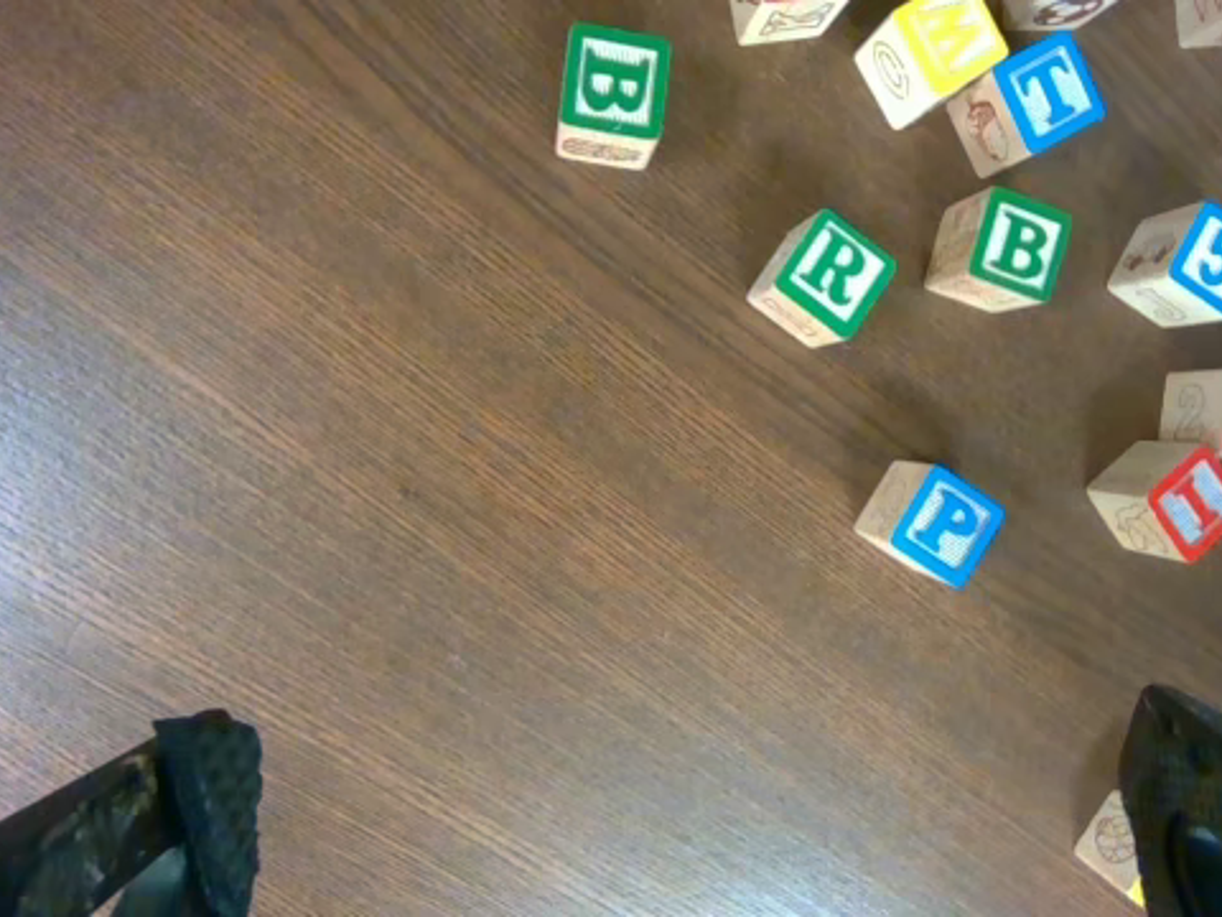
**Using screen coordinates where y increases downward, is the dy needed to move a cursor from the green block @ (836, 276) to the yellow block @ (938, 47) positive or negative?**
Negative.

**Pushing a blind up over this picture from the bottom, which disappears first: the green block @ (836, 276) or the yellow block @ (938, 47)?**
The green block.

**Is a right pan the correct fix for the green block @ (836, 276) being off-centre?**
Yes.

